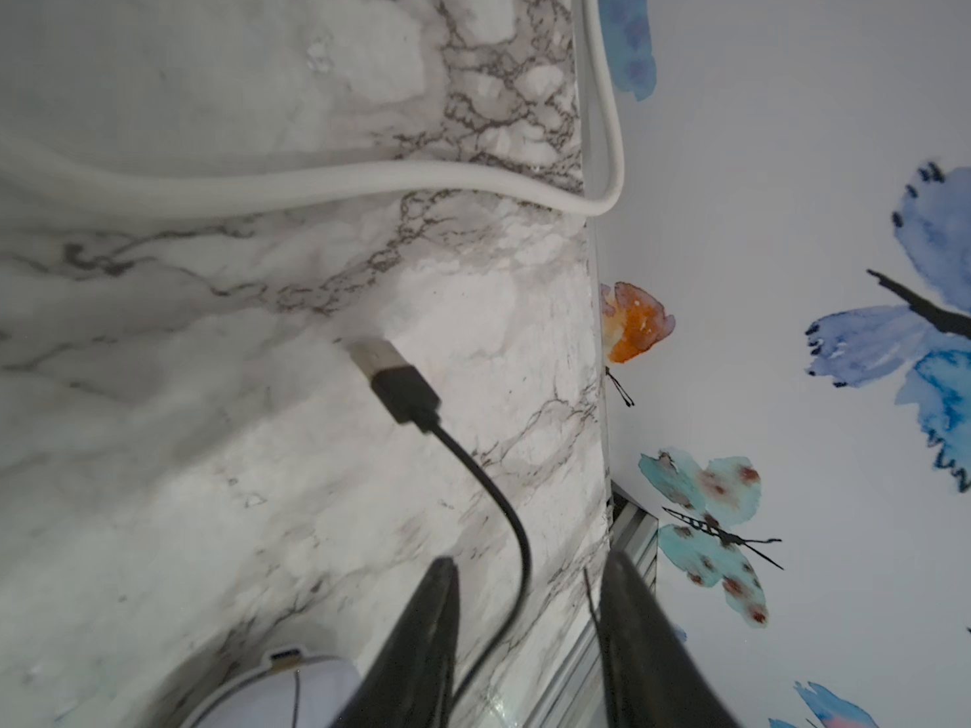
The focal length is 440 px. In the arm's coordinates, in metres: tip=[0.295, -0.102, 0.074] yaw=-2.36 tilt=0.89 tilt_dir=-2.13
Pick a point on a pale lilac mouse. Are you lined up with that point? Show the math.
Pale lilac mouse: at (281, 690)
Where the gripper would land, going straight down: (360, 466)
Error right in the image ≈ -0.032 m
Error up in the image ≈ -0.051 m
Image right, in the arm's axes = (cos(yaw), sin(yaw)) = (cos(-2.36), sin(-2.36)) = (-0.710, -0.704)
Image up, in the arm's axes = (-sin(yaw), cos(yaw)) = (0.704, -0.710)
Move = error right × image right + error up × image up = -0.032 × (-0.710, -0.704) + (-0.051) × (0.704, -0.710) = (-0.013, 0.059) m
Goal = tip + move = (0.295, -0.102) + (-0.013, 0.059) = (0.282, -0.043) m
Distance to move = √((-0.013)² + 0.059²) = 0.060 m
Lined up (within 0.02 m)? 0.060 ≥ 0.02, so no
